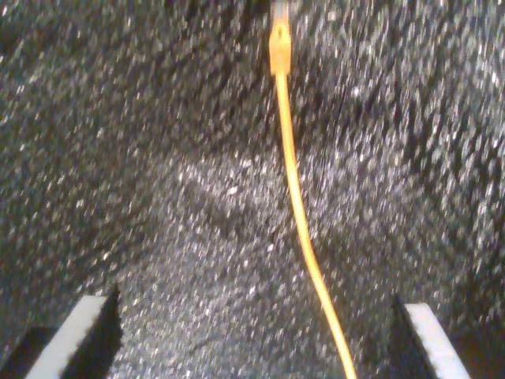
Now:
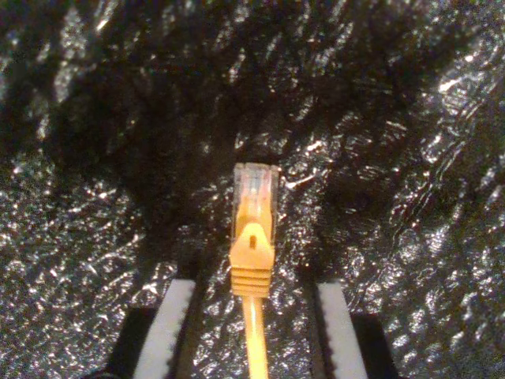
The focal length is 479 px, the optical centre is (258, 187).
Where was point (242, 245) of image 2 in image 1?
[274, 36]
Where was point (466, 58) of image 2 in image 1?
out of view
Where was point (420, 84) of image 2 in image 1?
out of view
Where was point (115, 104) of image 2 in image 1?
out of view
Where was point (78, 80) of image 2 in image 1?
out of view
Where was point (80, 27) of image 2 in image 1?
out of view
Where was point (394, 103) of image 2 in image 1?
out of view
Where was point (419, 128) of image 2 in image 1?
out of view
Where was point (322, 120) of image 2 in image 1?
out of view
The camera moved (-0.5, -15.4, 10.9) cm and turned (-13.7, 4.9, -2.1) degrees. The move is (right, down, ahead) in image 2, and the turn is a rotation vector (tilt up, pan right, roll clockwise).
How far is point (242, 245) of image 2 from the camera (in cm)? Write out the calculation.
In image 1: (274, 36)
Lens distortion: small
Without the rotation = (274, 36) rotated by (13.7, -4.9, 2.1) degrees = (241, -103)
Disparity in y = -103 − 245 = -348 px
Pixels from centre = -103 − 187 = -290 px
Depth = (focal length × move down − pixels from centre × move ahead) ÷ disparity = (479 × (-15.4) − (-290) × 10.9) ÷ (-348) = (-7376.6 − (-3161)) ÷ (-348) = -4215.6 ÷ (-348) = 12.1 cm
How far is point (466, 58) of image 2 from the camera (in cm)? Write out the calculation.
In image 1: out of view, so can't triangulate
Depth ≈ 11.4 cm
